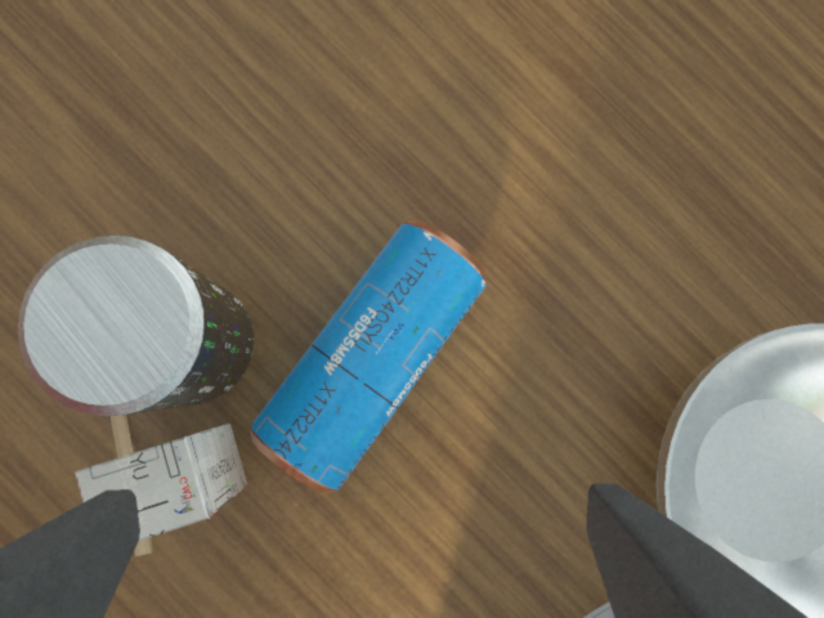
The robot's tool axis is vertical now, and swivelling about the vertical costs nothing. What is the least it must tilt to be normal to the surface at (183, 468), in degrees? 0
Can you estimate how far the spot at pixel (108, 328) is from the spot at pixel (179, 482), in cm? 6.9
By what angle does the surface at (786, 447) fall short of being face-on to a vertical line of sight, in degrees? 0
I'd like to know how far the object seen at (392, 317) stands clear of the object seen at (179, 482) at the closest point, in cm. 1.4
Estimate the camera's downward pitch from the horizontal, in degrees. 83
